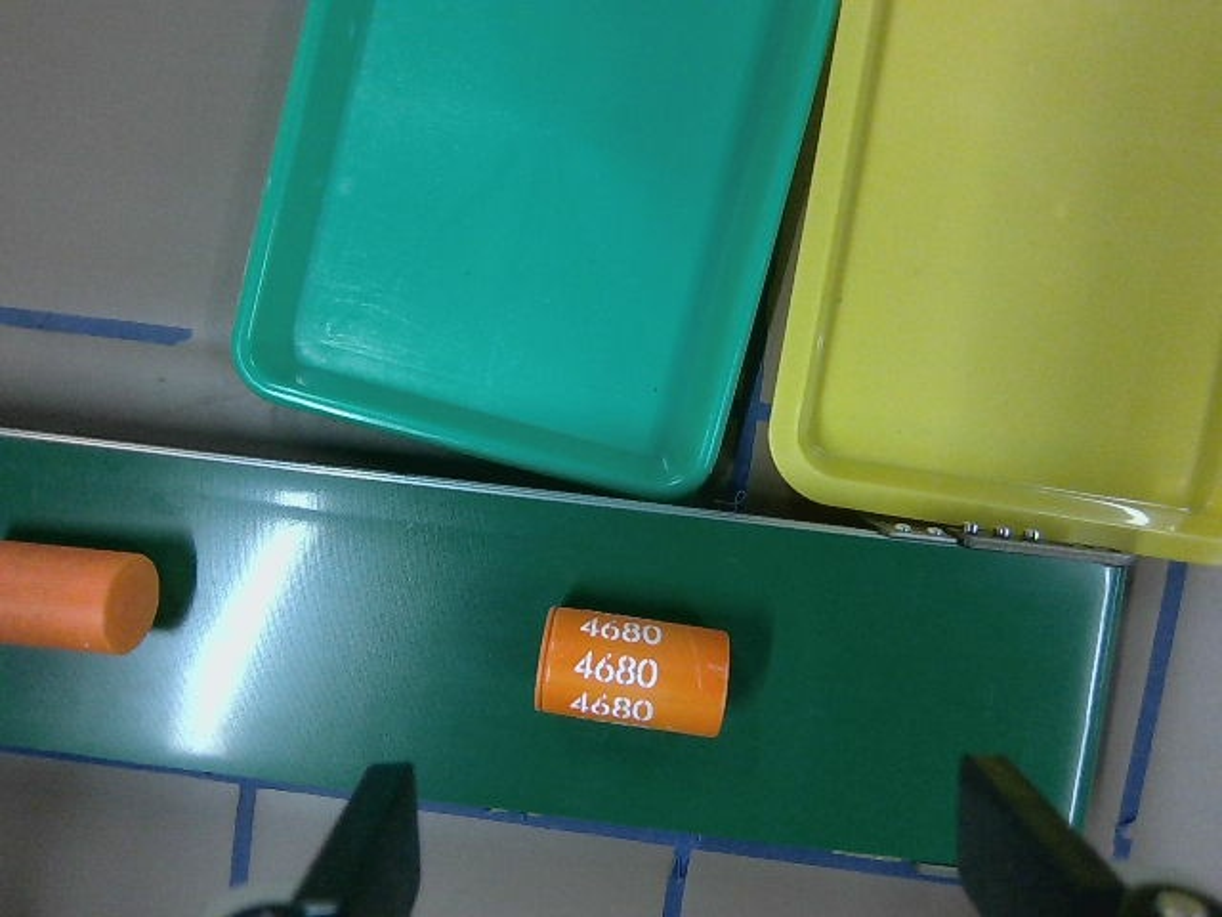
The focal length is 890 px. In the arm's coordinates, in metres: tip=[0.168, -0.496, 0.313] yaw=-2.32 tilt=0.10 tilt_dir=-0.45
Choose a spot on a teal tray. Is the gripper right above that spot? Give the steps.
Teal tray: pixel (524, 199)
Going straight down, the gripper lands at: (659, 573)
Offset right in the image ≈ -0.064 m
Offset up in the image ≈ 0.188 m
Image right, in the arm's axes = (cos(yaw), sin(yaw)) = (cos(-2.32), sin(-2.32)) = (-0.681, -0.732)
Image up, in the arm's axes = (-sin(yaw), cos(yaw)) = (0.732, -0.681)
Move = offset right × image right + offset up × image up = -0.064 × (-0.681, -0.732) + 0.188 × (0.732, -0.681) = (0.181, -0.081) m
Target = tip + move = (0.168, -0.496) + (0.181, -0.081) = (0.349, -0.577) m
Length of the move = √(0.181² + (-0.081)²) = 0.198 m
Lined up (within 0.02 m)? 0.198 ≥ 0.02, so no
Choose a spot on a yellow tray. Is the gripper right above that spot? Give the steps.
Yellow tray: pixel (1003, 333)
Going straight down, the gripper lands at: (659, 573)
Offset right in the image ≈ 0.182 m
Offset up in the image ≈ 0.112 m
Image right, in the arm's axes = (cos(yaw), sin(yaw)) = (cos(-2.32), sin(-2.32)) = (-0.681, -0.732)
Image up, in the arm's axes = (-sin(yaw), cos(yaw)) = (0.732, -0.681)
Move = offset right × image right + offset up × image up = 0.182 × (-0.681, -0.732) + 0.112 × (0.732, -0.681) = (-0.042, -0.209) m
Target = tip + move = (0.168, -0.496) + (-0.042, -0.209) = (0.126, -0.705) m
Length of the move = √((-0.042)² + (-0.209)²) = 0.213 m
Lined up (within 0.02 m)? 0.213 ≥ 0.02, so no
